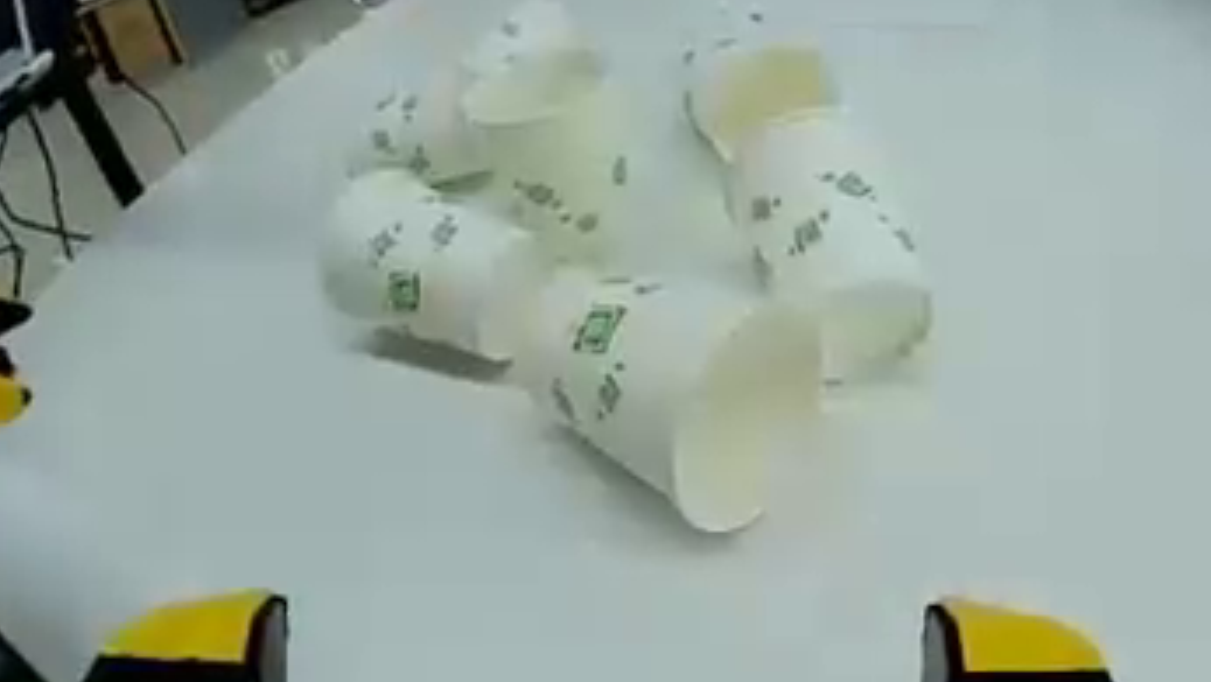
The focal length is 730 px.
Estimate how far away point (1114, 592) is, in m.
0.162
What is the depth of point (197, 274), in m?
0.430
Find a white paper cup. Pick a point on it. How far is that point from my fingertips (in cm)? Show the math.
Where the fingertips would meet: at (661, 544), depth ≈ 12.8 cm
White paper cup: at (428, 267), depth ≈ 28.5 cm
Ahead = object depth - fingertip depth = 28.5 - 12.8 = 15.7 cm
Right of the fingertips ≈ -7.9 cm
Down from the fingertips ≈ -4.7 cm
Distance = √(ahead² + right² + down²) = √(15.7² + (-7.9)² + (-4.7)²) = 18.2 cm
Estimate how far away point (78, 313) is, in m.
0.430
